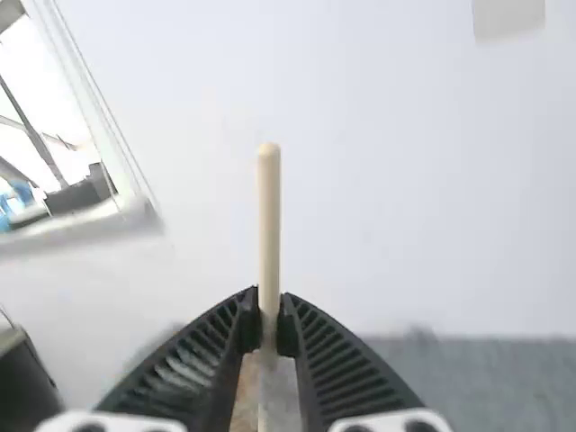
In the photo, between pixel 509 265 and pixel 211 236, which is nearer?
pixel 509 265

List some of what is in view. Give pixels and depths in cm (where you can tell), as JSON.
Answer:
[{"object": "pale rectangle", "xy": [508, 18], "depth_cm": 39.2}, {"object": "bright framed glass pane", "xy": [54, 172]}]

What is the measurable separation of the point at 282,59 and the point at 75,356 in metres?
1.06

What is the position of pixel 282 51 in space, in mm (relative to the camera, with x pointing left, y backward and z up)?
(18, -497, 201)

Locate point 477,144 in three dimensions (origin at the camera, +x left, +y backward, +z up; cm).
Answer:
(-20.0, -45.1, 8.0)

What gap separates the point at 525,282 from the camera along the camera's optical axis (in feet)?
1.63

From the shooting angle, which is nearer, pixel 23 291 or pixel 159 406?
pixel 159 406

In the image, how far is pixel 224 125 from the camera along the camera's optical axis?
577mm

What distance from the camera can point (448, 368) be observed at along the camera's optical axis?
19.17 inches

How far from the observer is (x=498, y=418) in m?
0.41

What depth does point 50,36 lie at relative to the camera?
2.051 feet

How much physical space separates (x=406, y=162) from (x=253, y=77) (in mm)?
224

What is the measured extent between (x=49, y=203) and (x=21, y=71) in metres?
0.31

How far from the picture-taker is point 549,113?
40.8cm

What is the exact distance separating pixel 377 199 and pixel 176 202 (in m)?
0.35

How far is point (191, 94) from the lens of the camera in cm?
57.7

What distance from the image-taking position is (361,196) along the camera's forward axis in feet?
1.76

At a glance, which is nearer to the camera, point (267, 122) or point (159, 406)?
point (159, 406)
